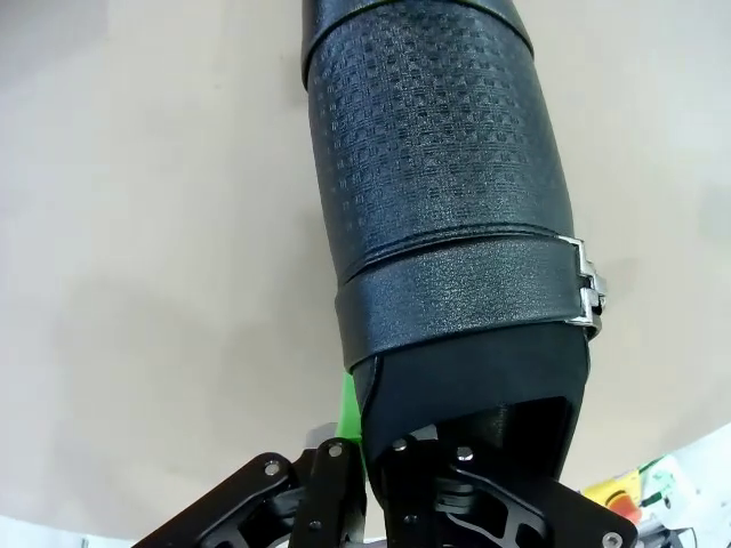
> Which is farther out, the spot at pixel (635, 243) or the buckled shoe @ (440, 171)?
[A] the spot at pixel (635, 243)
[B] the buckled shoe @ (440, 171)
[A]
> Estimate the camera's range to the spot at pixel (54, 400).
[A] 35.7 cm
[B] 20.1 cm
[B]
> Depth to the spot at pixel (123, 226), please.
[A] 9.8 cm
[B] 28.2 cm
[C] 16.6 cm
[C]
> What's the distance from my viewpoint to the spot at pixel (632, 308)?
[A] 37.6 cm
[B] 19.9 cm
[B]
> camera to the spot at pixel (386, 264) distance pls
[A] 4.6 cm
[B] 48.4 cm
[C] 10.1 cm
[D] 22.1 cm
[C]
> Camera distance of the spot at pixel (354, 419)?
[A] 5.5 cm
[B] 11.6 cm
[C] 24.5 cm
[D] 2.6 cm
[B]
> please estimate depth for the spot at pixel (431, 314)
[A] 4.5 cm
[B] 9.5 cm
[B]
